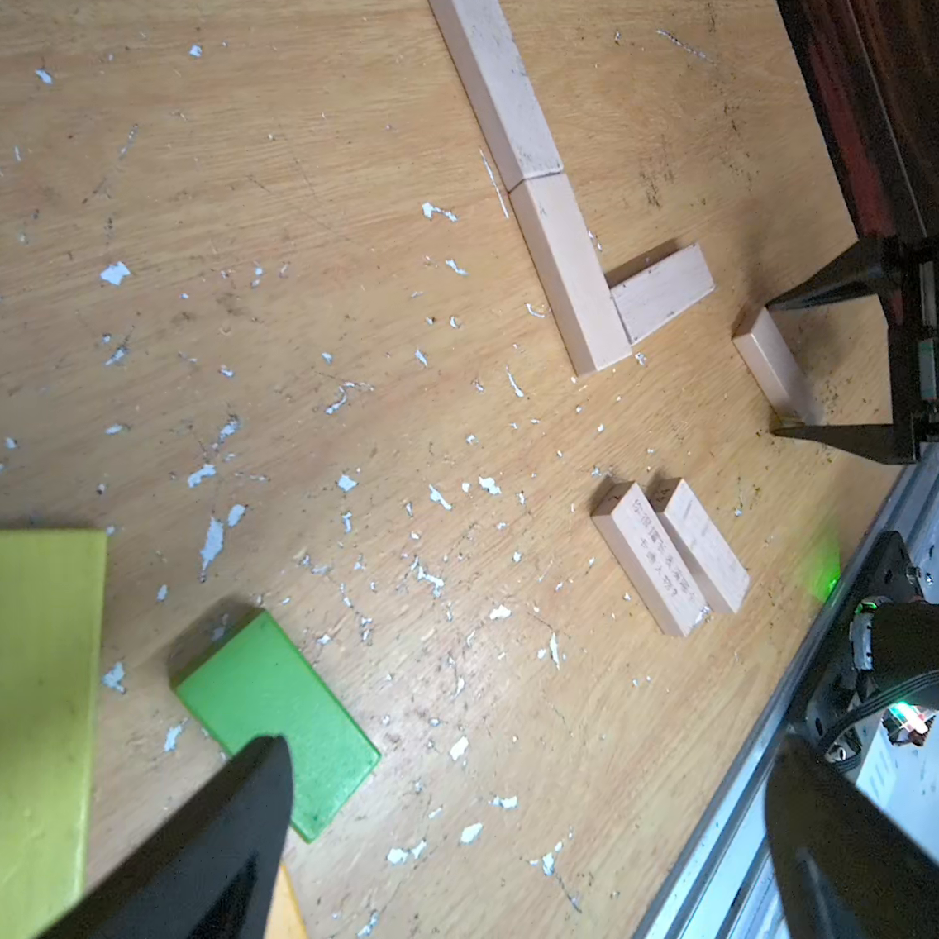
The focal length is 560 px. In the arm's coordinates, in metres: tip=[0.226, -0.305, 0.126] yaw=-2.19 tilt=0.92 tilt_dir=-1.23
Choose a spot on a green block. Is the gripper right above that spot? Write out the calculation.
Green block: at (252, 693)
Spot straight below the gripper: (322, 688)
Offset right in the image ≈ -0.020 m
Offset up in the image ≈ 0.000 m
Image right, in the arm's axes = (cos(yaw), sin(yaw)) = (cos(-2.19), sin(-2.19)) = (-0.580, -0.814)
Image up, in the arm's axes = (-sin(yaw), cos(yaw)) = (0.814, -0.580)
Move = offset right × image right + offset up × image up = -0.020 × (-0.580, -0.814) + 0.000 × (0.814, -0.580) = (0.012, 0.016) m
Goal = tip + move = (0.226, -0.305) + (0.012, 0.016) = (0.238, -0.289) m
Distance to move = √(0.012² + 0.016²) = 0.02000 m
Lined up (within 0.02 m)? 0.02000 ≥ 0.02, so no
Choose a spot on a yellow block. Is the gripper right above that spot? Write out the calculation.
Yellow block: at (15, 723)
Spot straight below the gripper: (322, 688)
Offset right in the image ≈ -0.073 m
Offset up in the image ≈ -0.001 m
Image right, in the arm's axes = (cos(yaw), sin(yaw)) = (cos(-2.19), sin(-2.19)) = (-0.580, -0.814)
Image up, in the arm's axes = (-sin(yaw), cos(yaw)) = (0.814, -0.580)
Move = offset right × image right + offset up × image up = -0.073 × (-0.580, -0.814) + (-0.001) × (0.814, -0.580) = (0.042, 0.060) m
Goal = tip + move = (0.226, -0.305) + (0.042, 0.060) = (0.268, -0.245) m
Distance to move = √(0.042² + 0.060²) = 0.073 m
Lined up (within 0.02 m)? 0.073 ≥ 0.02, so no
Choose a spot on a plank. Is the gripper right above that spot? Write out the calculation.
Plank: at (671, 286)
Spot straight below the gripper: (322, 688)
Offset right in the image ≈ 0.180 m
Offset up in the image ≈ 0.186 m
Image right, in the arm's axes = (cos(yaw), sin(yaw)) = (cos(-2.19), sin(-2.19)) = (-0.580, -0.814)
Image up, in the arm's axes = (-sin(yaw), cos(yaw)) = (0.814, -0.580)
Move = offset right × image right + offset up × image up = 0.180 × (-0.580, -0.814) + 0.186 × (0.814, -0.580) = (0.047, -0.254) m
Goal = tip + move = (0.226, -0.305) + (0.047, -0.254) = (0.273, -0.559) m
Distance to move = √(0.047² + (-0.254)²) = 0.258 m
Lined up (within 0.02 m)? 0.258 ≥ 0.02, so no
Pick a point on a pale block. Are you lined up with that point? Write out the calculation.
Pale block: at (715, 564)
Spot straight below the gripper: (322, 688)
Offset right in the image ≈ 0.206 m
Offset up in the image ≈ 0.041 m
Image right, in the arm's axes = (cos(yaw), sin(yaw)) = (cos(-2.19), sin(-2.19)) = (-0.580, -0.814)
Image up, in the arm's axes = (-sin(yaw), cos(yaw)) = (0.814, -0.580)
Move = offset right × image right + offset up × image up = 0.206 × (-0.580, -0.814) + 0.041 × (0.814, -0.580) = (-0.086, -0.191) m
Goal = tip + move = (0.226, -0.305) + (-0.086, -0.191) = (0.140, -0.496) m
Distance to move = √((-0.086)² + (-0.191)²) = 0.209 m
Lined up (within 0.02 m)? 0.209 ≥ 0.02, so no
